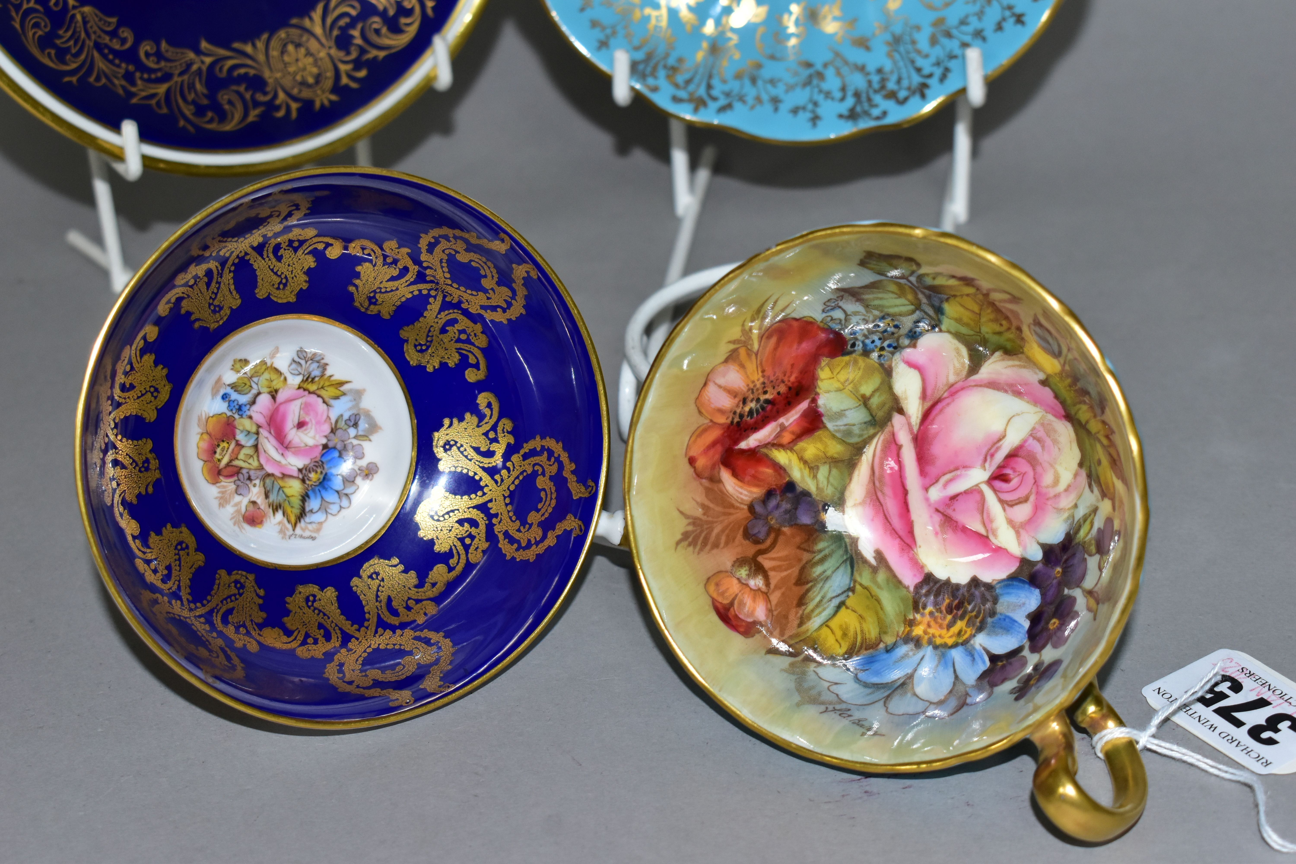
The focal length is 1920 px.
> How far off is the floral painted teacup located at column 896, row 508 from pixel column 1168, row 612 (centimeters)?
5.8 cm
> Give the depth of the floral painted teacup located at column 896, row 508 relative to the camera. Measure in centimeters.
35.7 cm
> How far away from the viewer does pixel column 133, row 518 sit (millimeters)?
346 mm
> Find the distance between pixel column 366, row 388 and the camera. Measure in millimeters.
374 mm
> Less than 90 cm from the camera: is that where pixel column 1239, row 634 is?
yep
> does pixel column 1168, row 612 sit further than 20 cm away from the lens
yep
